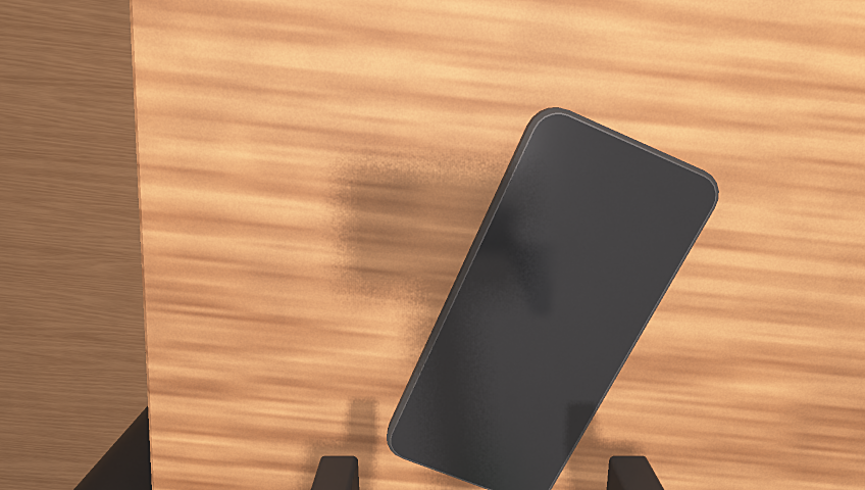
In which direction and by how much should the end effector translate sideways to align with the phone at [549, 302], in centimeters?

2.9cm right

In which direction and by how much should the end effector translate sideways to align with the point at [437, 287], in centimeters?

1.3cm left

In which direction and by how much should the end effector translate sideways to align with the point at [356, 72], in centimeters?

4.1cm left

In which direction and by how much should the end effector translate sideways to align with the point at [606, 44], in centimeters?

4.5cm right

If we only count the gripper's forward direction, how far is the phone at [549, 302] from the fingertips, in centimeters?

6.6cm

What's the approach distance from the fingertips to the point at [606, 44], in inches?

2.9in

